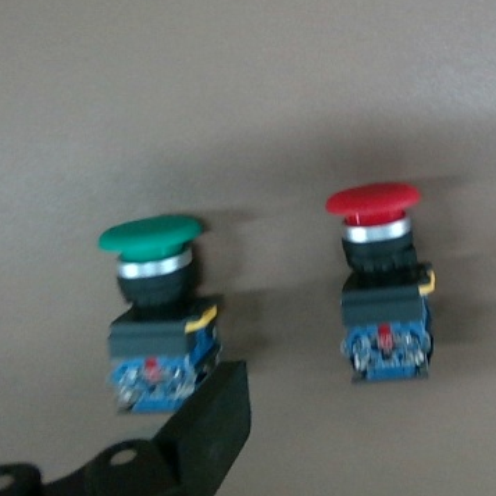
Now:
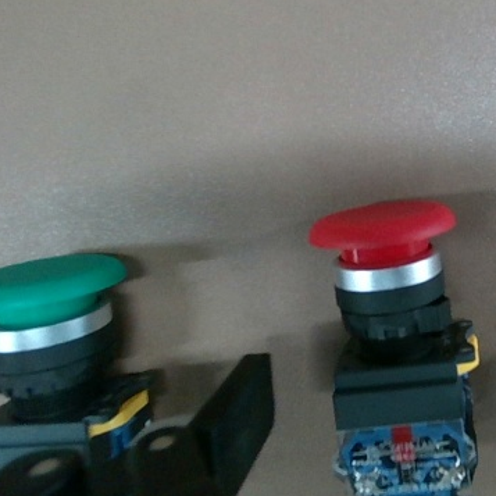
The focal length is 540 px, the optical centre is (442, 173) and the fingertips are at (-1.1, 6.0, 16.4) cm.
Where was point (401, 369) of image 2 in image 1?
[384, 289]
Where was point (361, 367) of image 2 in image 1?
[359, 288]
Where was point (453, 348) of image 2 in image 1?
[417, 278]
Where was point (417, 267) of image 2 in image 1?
[395, 227]
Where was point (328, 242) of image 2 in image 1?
[337, 209]
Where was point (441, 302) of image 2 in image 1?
[410, 249]
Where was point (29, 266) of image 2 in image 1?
[139, 223]
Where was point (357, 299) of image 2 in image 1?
[356, 247]
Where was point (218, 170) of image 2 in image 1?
[261, 154]
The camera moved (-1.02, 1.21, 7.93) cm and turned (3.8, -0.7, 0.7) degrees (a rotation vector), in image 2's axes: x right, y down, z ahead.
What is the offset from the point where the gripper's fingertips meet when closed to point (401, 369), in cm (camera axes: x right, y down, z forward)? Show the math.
Same point in image 1: (384, 289)
Lens distortion: small
Corrected for the turn = (384, 289) rotated by (-3.8, 0.7, -0.7) degrees = (391, 328)
Shift in y = 328 - 369 = -41 px
Pixels from centre = 328 - 173 = 155 px
Depth = (focal length * move down - pixels from centre * move ahead) / shift = (540 * 1.21 - 155 * 7.93) / (-41) = (653.4 - 1229.15) / (-41) = -575.75 / (-41) = 14.0 cm
Right of the camera = (x - centre x) * depth / focal length = (401 - 442) * 14.0 / 540 = -1.1 cm
Down from the camera = (y - centre y) * depth / focal length = (369 - 173) * 14.0 / 540 = 5.1 cm
Offset = (right, down, depth) - fingertips = (-1.1, 5.1, 14.0) - (-1.1, 6.0, 16.4) = (0.0, -0.9, -2.4) cm
Between the fingers? maybe
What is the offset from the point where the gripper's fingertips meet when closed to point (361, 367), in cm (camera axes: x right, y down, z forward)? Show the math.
Same point in image 1: (359, 288)
Lens distortion: small
Corrected for the turn = (359, 288) rotated by (-3.8, 0.7, -0.7) degrees = (366, 327)
Shift in y = 327 - 367 = -40 px
Pixels from centre = 327 - 173 = 154 px
Depth = (focal length * move down - pixels from centre * move ahead) / shift = (540 * 1.21 - 154 * 7.93) / (-40) = (653.4 - 1221.22) / (-40) = -567.82 / (-40) = 14.2 cm
Right of the camera = (x - centre x) * depth / focal length = (361 - 442) * 14.2 / 540 = -2.1 cm
Down from the camera = (y - centre y) * depth / focal length = (367 - 173) * 14.2 / 540 = 5.1 cm
Offset = (right, down, depth) - fingertips = (-2.1, 5.1, 14.2) - (-1.1, 6.0, 16.4) = (-1.0, -0.9, -2.2) cm
Between the fingers? maybe
